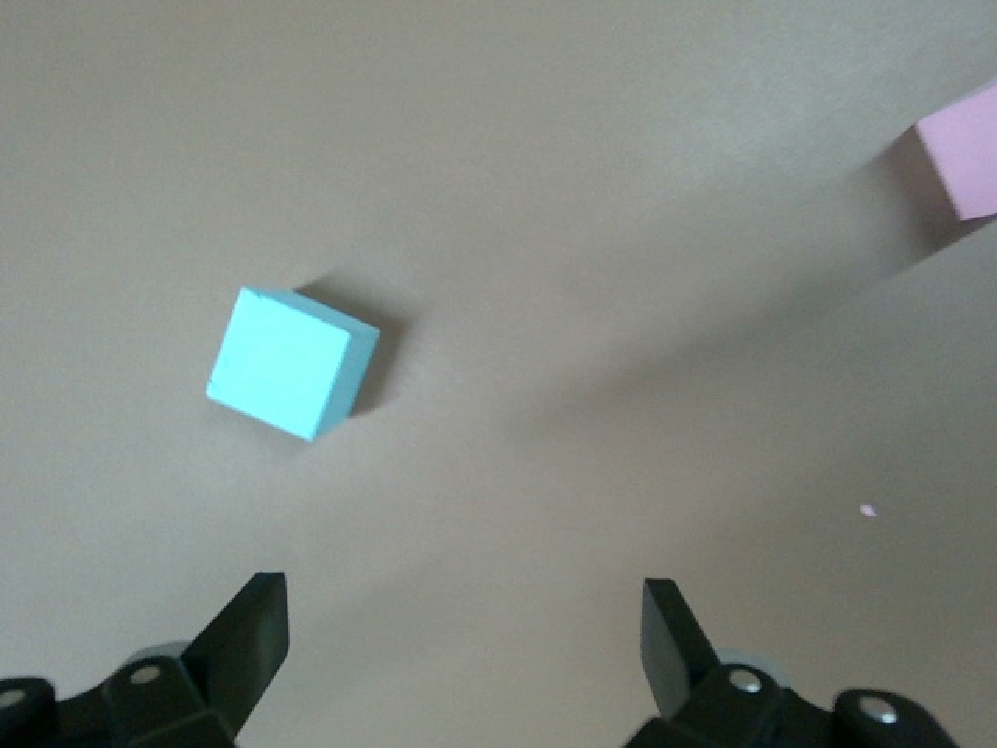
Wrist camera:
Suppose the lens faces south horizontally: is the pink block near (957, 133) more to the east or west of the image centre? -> west
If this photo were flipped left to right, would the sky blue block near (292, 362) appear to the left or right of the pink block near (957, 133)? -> right
